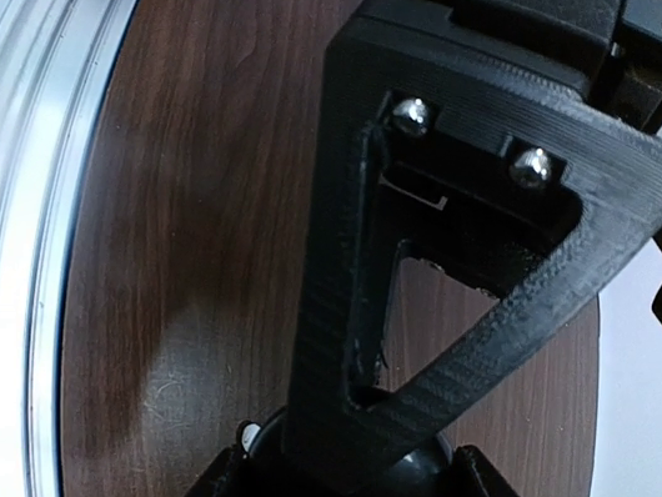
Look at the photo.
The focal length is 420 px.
In terms of distance to the camera, between the point at (221, 377) and the point at (384, 63) the larger belongs to the point at (221, 377).
In terms of distance to the camera, between the point at (143, 321) and the point at (357, 58) the larger belongs to the point at (143, 321).
In this image, the depth of the point at (158, 466) is roughly 22 cm.
The point at (150, 227) and the point at (221, 377) sit about 10 cm from each other.
The point at (150, 227) appears at a camera distance of 24 cm.
Measured in 3D, the distance from the point at (103, 13) to the point at (384, 63) is 27 cm.
